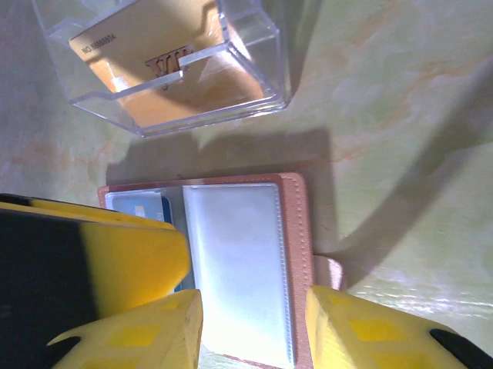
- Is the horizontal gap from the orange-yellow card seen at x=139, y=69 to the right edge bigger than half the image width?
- yes
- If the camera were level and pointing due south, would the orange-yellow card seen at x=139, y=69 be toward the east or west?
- east
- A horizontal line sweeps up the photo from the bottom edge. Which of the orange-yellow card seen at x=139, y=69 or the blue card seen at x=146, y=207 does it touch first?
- the blue card
